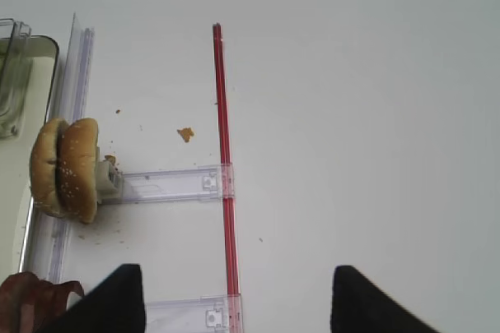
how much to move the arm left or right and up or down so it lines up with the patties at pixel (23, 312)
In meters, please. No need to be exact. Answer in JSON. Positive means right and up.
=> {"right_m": -0.16, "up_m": -0.12}
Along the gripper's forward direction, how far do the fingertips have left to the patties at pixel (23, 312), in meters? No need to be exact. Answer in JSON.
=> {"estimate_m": 0.14}
